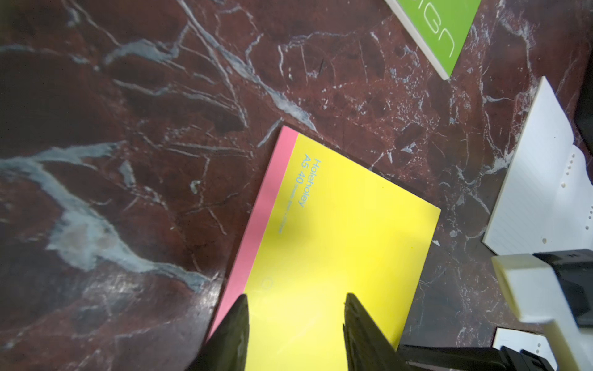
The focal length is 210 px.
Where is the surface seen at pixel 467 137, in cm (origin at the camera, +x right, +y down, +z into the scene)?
(16.6, -4.3, 20.1)

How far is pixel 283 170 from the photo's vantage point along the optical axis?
0.12 metres

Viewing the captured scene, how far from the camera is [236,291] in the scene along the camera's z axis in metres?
0.12

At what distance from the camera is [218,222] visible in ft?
0.36

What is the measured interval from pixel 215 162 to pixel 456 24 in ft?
0.71

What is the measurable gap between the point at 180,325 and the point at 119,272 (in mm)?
39

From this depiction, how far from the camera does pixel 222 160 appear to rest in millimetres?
108

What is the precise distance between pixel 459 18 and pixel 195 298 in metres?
0.27

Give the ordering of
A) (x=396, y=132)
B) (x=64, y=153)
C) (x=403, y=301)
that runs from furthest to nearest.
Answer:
1. (x=403, y=301)
2. (x=396, y=132)
3. (x=64, y=153)

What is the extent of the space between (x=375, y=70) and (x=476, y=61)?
131 mm

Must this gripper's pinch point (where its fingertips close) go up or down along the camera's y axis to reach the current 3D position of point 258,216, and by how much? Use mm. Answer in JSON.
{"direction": "up", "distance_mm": 33}

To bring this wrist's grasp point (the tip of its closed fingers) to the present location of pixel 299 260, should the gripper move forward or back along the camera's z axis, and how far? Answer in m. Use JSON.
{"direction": "forward", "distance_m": 0.037}

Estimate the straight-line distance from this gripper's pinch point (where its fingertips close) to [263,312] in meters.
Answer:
0.04

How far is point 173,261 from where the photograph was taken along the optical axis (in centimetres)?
10.3

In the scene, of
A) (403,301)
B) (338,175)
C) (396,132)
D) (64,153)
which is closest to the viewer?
(64,153)

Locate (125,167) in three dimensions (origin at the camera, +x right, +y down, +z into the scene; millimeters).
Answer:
(-75, -7, 91)

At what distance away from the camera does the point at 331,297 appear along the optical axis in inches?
5.75

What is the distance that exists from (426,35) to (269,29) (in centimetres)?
12.4

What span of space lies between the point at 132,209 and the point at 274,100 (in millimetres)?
86

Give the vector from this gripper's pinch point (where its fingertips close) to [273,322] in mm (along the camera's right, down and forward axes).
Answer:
(-14, 30, 33)

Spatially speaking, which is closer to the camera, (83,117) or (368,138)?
(83,117)

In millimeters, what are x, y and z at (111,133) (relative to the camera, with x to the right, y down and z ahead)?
(-79, -21, 88)

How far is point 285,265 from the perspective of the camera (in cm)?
12.9

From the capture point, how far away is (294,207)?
12.8 cm

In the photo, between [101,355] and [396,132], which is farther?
[396,132]

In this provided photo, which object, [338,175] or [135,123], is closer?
[135,123]

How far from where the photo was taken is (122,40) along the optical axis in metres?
0.09
